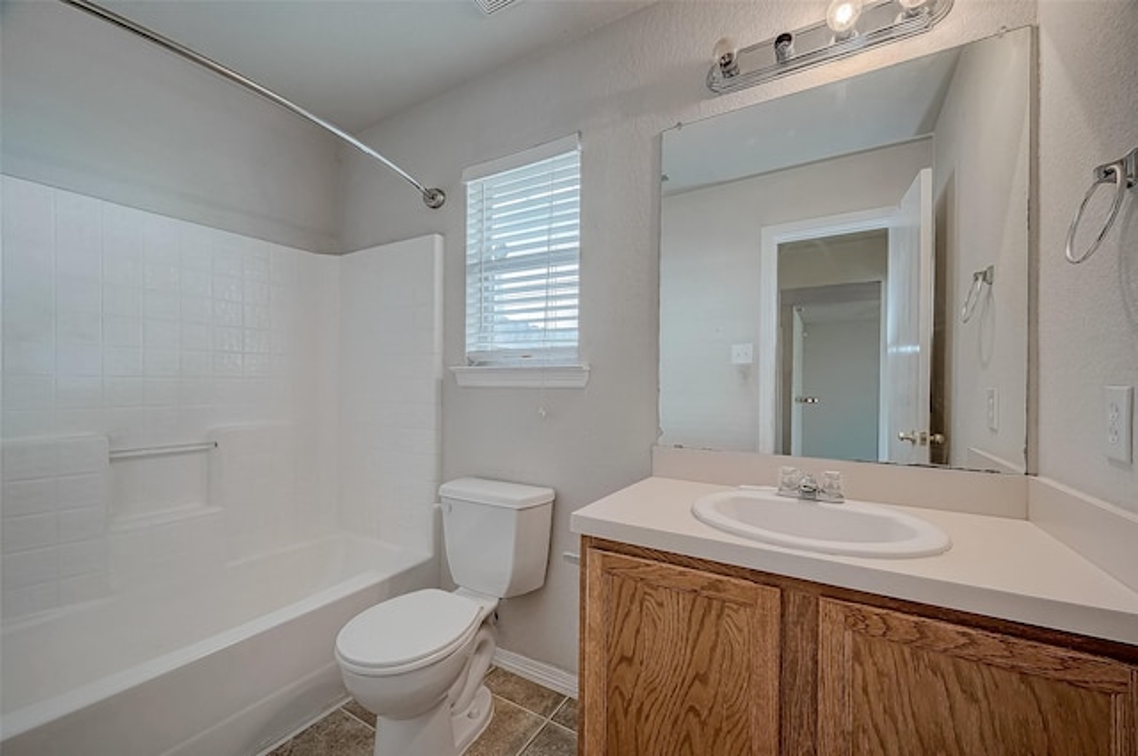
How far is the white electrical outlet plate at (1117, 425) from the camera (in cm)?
75.6
